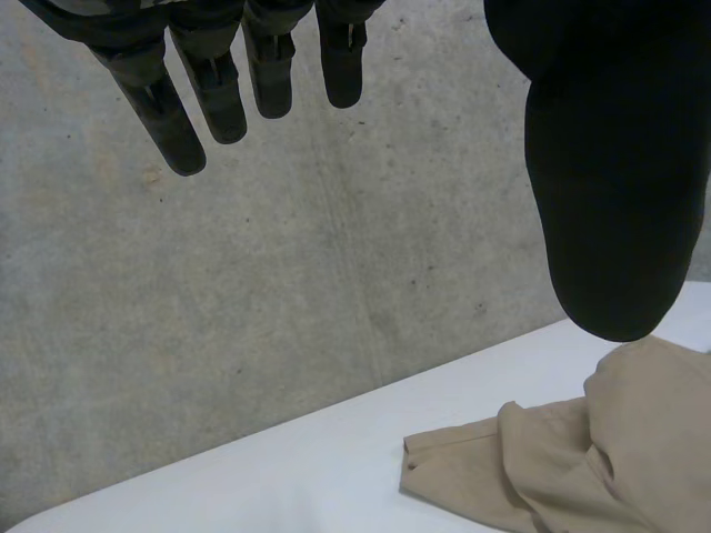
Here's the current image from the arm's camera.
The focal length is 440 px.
**Depth check: which is nearer the camera, the spot at (67, 70) or the spot at (517, 365)? Answer in JSON.**
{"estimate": "spot at (67, 70)"}

**From where this photo was taken, how far away is the spot at (269, 274) (mm)? Answer in JSON.**
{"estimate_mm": 666}

**The spot at (89, 214) — depth (mm)? Answer in JSON.**
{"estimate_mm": 591}

**Is the spot at (546, 374) in excess of 1000 mm from the lens? Answer in JSON.**
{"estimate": false}

**What's the length of the vector from the spot at (546, 374) to the spot at (269, 274) (mm)? Answer in JSON.**
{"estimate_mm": 447}

**please estimate depth for the spot at (378, 174)
Give it in mm. Answer in JSON.**
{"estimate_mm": 704}

**Length of the straight line joining the spot at (89, 214) and the spot at (88, 420) (mm)? Answer in JSON.**
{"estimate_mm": 288}

**Let me know the depth of the spot at (88, 420). Give it in mm. Answer in JSON.**
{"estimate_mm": 608}

